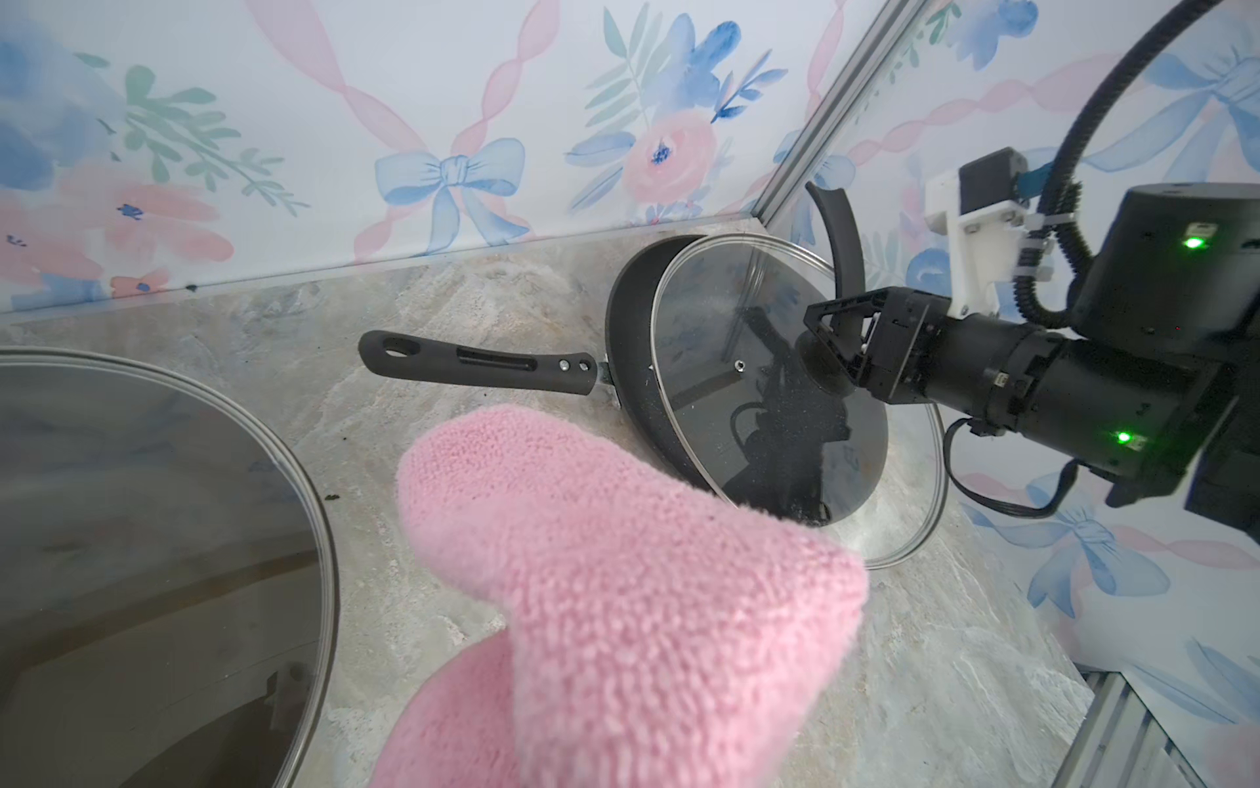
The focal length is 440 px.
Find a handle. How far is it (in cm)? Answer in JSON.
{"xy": [404, 356], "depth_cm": 28.0}
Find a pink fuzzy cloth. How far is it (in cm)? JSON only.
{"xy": [680, 609], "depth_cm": 5.4}
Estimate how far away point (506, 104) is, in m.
0.41
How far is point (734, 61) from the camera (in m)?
0.49
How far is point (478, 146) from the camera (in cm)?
42.4
